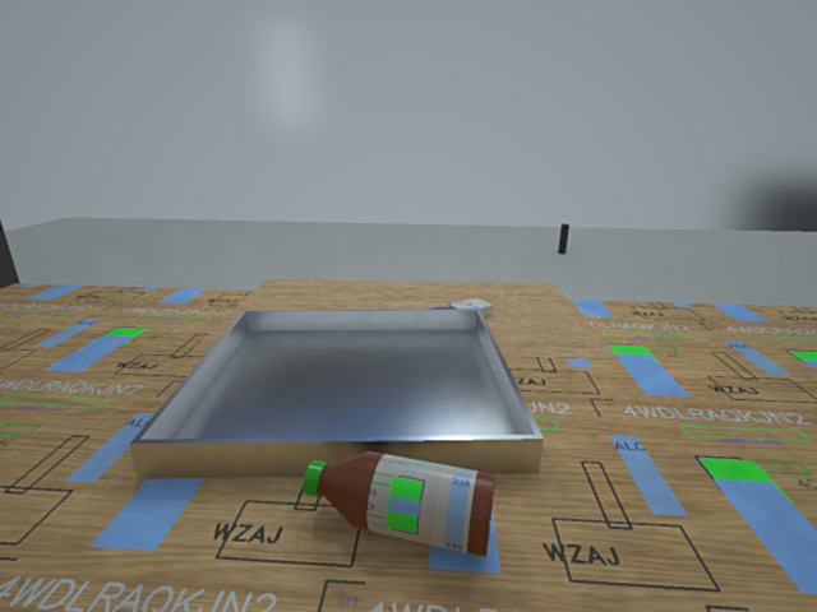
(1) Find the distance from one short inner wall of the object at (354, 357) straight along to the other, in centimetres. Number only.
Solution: 39
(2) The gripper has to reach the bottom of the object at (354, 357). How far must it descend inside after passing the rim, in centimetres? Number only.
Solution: 4
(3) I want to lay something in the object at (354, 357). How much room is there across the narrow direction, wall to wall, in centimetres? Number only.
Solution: 35
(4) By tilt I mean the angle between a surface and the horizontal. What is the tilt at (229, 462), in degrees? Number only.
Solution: 90
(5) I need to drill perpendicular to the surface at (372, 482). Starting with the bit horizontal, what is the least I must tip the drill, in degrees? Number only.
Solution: 55
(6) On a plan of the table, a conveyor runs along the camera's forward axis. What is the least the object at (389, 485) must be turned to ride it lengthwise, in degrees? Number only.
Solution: 75
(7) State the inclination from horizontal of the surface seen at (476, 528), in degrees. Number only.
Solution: 68
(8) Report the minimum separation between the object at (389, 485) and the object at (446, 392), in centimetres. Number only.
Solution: 2
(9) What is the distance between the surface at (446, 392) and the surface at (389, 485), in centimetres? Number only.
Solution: 24
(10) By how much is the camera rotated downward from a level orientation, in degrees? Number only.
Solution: 21
